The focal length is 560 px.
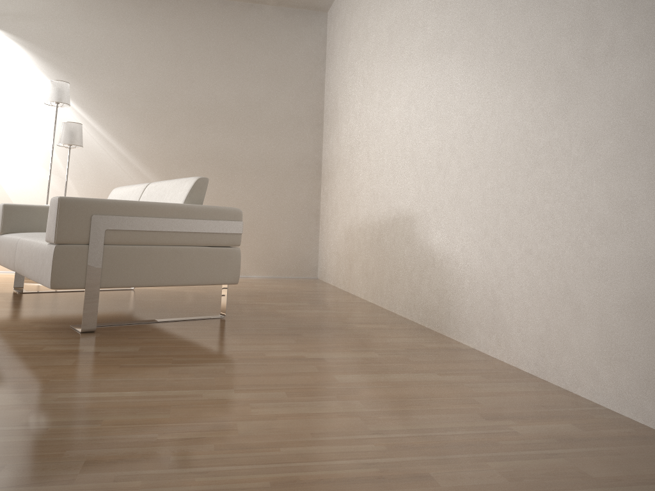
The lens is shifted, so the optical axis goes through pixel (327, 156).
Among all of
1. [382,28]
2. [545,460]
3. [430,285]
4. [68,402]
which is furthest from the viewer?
[382,28]

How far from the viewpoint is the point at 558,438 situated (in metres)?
1.33

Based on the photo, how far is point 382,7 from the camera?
401 centimetres

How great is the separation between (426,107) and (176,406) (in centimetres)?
207

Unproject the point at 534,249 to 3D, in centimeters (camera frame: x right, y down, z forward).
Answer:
(73, 33, 199)

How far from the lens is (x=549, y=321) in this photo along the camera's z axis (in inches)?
73.8

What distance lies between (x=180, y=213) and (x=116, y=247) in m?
0.33

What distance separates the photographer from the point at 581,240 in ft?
5.73

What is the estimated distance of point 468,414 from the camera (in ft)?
4.88

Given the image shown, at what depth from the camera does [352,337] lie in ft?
8.25

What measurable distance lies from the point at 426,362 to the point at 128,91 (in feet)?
14.2

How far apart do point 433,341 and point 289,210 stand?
3.29 m

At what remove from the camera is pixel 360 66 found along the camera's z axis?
4521 millimetres

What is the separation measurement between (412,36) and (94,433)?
2.71 m

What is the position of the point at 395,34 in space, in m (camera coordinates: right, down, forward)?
(0.45, -0.80, 3.69)

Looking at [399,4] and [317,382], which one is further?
[399,4]

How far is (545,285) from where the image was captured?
191 cm

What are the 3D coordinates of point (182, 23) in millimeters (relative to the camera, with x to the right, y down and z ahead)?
(-1463, -1339, 5654)

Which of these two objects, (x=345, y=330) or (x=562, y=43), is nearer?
(x=562, y=43)

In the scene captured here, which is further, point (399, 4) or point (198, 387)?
point (399, 4)

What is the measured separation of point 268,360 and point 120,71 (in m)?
4.20

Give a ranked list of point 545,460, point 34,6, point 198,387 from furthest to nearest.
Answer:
1. point 34,6
2. point 198,387
3. point 545,460

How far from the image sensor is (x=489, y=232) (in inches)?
91.1
